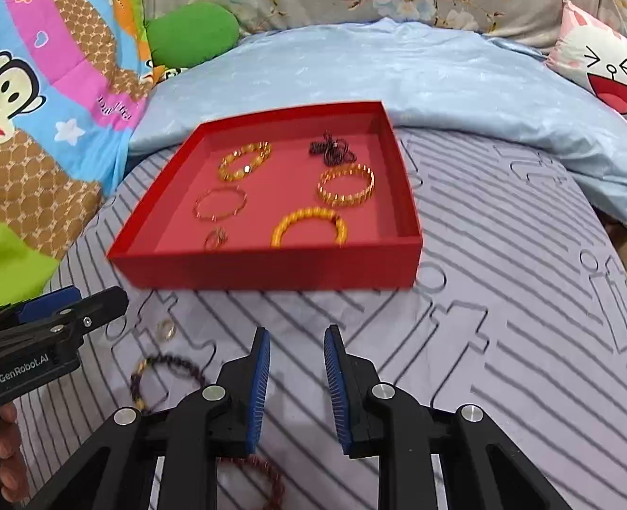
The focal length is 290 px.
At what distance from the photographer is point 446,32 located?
701 millimetres

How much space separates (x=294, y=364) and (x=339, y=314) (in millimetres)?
45

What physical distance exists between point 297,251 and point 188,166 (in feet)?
0.765

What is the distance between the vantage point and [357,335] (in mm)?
185

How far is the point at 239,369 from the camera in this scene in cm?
9.0

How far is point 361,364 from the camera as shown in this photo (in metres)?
0.092

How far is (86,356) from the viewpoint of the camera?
195 millimetres

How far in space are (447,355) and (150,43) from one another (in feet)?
3.597

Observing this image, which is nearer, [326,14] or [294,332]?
[294,332]

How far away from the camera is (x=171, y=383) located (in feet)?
0.581

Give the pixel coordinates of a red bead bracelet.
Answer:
(263, 492)

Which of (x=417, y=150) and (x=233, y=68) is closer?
(x=417, y=150)

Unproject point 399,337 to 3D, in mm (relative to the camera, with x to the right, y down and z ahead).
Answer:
(56, 53, 180)

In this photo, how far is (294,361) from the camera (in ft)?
0.588

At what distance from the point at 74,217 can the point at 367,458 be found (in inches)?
18.32

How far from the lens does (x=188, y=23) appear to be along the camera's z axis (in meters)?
0.704

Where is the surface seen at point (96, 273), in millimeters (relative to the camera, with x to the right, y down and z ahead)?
(-238, 19, 260)

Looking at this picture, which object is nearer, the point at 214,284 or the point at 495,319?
the point at 495,319
